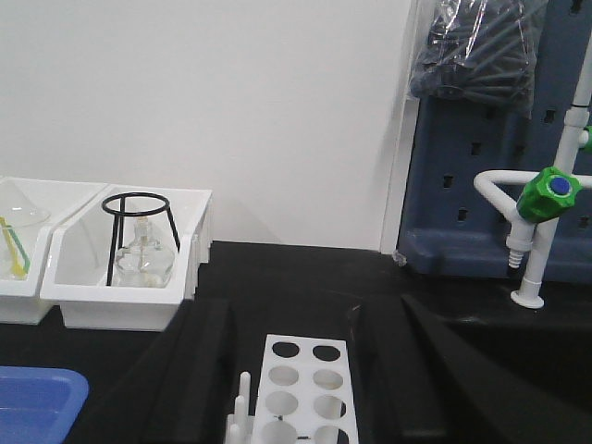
Answer this for the image: the point at (66, 418) closer to the camera than the point at (215, 84)?
yes
I'm trying to tell which is farther from the camera, the point at (403, 286) or the point at (106, 412). Use a full sentence.
Of the pair the point at (403, 286) and the point at (106, 412), the one farther out is the point at (403, 286).
Need to know if the point at (31, 57) is further from the camera than the point at (22, 233).
yes
How far from the point at (31, 57) is the point at (403, 286)? Use a full sentence.
The vector from the point at (403, 286) to the point at (31, 57) has a length of 65.5 centimetres.
Checking: how far is the point at (510, 61) from my camera right now? Use a full sentence.
The z-distance from the camera to the point at (510, 61) is 61.4 centimetres.
Estimate the real-world distance between the point at (215, 84) and the point at (66, 418). Use a full sentence.
Going straight from the point at (215, 84) to the point at (66, 418) covers 49.6 centimetres.
